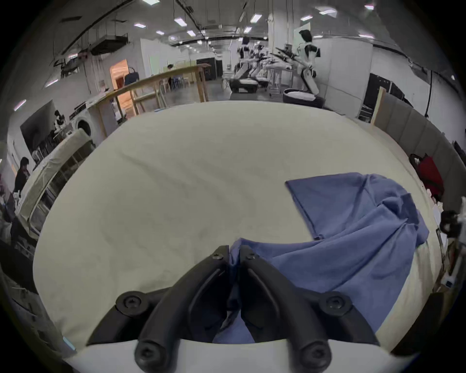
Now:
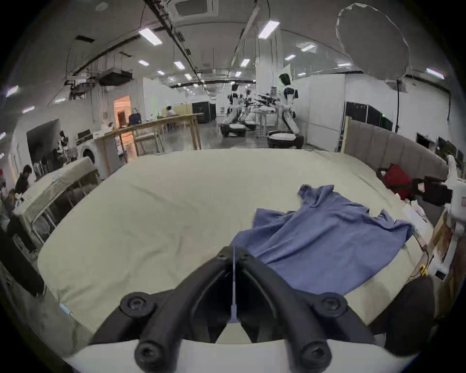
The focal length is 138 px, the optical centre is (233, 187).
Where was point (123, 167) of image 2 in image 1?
[115, 132]
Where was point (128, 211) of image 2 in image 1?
[110, 195]
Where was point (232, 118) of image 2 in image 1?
[242, 73]
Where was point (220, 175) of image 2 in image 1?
[244, 132]
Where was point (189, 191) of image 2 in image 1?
[200, 157]
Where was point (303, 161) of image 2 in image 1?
[340, 126]
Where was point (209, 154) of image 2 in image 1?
[223, 106]
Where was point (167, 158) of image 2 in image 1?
[167, 114]
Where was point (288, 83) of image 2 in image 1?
[309, 40]
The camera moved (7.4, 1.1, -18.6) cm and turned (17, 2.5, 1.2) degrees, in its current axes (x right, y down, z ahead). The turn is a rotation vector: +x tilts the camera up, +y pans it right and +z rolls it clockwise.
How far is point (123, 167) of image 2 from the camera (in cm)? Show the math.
In image 1: (115, 132)
Lens distortion: too large to triangulate
Depth by eye ≈ 83.1 cm
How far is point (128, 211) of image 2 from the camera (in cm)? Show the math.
In image 1: (110, 195)
Lens distortion: too large to triangulate
Depth by eye ≈ 41.0 cm
